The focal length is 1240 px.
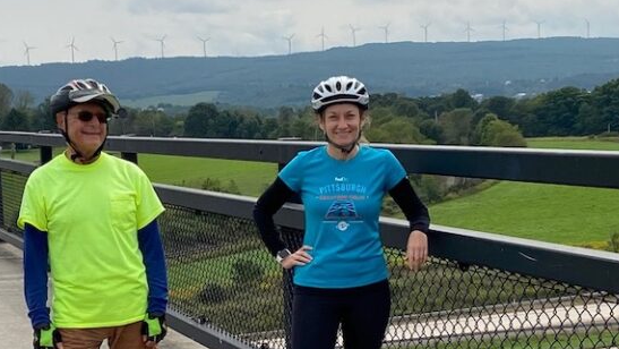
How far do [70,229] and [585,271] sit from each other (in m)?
1.83

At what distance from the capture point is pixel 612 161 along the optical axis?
3707 mm

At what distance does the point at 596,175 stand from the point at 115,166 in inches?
71.0

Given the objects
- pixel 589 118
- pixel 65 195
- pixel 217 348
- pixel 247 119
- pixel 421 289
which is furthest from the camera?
pixel 589 118

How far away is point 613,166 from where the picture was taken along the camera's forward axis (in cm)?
371

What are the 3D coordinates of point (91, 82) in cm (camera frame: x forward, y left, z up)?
(459, 80, 34)

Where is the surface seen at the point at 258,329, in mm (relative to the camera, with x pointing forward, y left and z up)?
(6923, 285, -864)

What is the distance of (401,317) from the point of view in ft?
17.3

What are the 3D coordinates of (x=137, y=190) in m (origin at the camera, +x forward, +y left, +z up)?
(4.59, 0.64, -0.06)

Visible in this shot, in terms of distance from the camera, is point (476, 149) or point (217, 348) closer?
point (476, 149)

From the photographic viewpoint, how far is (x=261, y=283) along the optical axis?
7.05 m

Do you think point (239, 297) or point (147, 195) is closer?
point (147, 195)

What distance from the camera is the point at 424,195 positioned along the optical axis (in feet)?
251

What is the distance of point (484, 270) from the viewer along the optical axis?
4.49 m

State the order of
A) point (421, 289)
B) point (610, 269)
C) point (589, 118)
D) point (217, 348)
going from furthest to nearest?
point (589, 118) → point (217, 348) → point (421, 289) → point (610, 269)

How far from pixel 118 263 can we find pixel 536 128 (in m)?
68.5

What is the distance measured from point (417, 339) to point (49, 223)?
6.35 feet

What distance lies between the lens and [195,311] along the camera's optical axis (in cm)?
803

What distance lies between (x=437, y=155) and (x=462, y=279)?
489 millimetres

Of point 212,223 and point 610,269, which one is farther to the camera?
point 212,223

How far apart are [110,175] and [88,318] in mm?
532

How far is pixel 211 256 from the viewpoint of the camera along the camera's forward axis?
7.78 metres

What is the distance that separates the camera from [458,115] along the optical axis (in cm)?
7249
